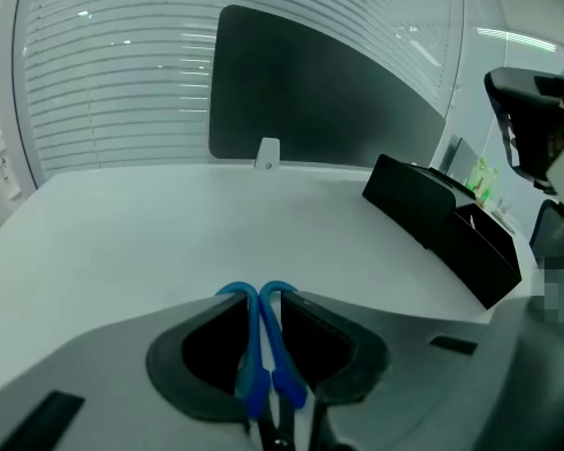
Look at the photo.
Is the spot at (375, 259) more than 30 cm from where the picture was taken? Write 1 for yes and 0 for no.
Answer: 0
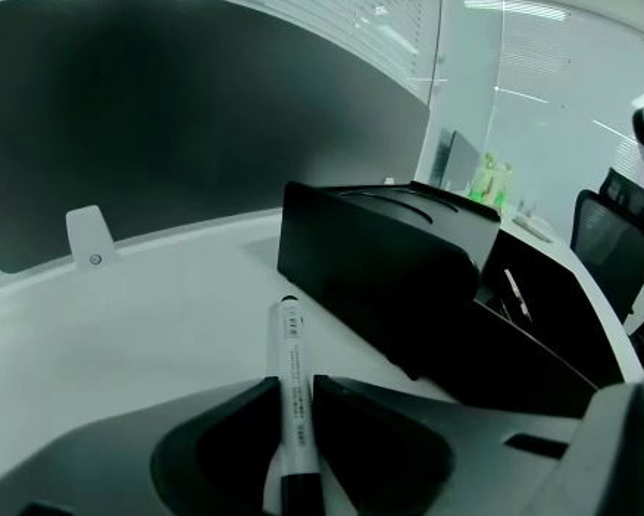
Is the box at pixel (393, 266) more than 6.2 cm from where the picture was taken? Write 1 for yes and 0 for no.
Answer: 1
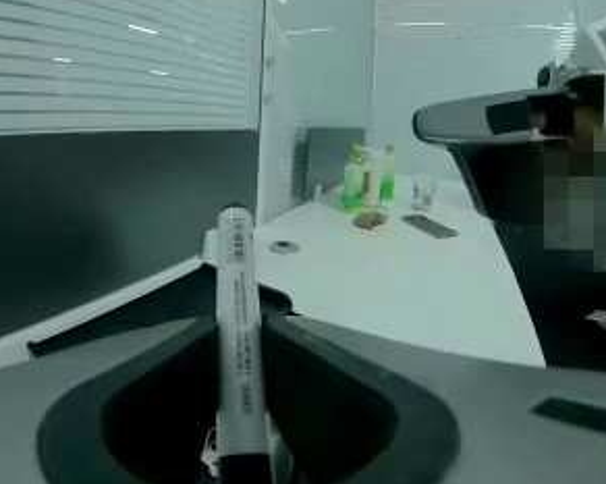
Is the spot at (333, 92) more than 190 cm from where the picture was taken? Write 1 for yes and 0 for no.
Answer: 0
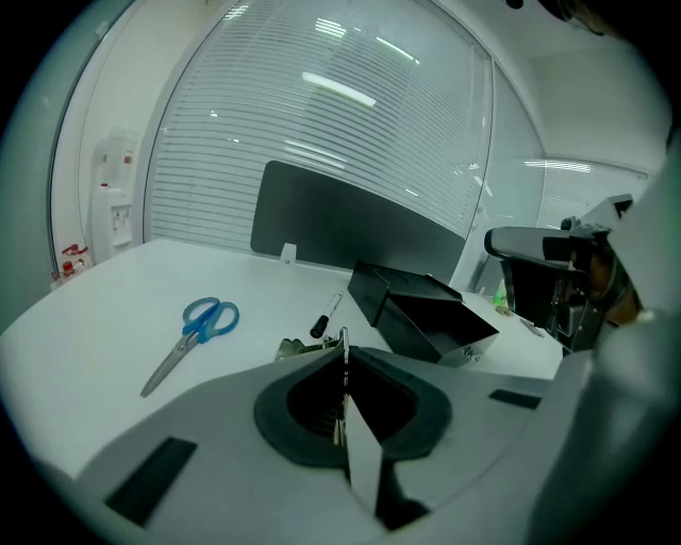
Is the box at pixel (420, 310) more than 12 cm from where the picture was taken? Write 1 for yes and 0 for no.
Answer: 1
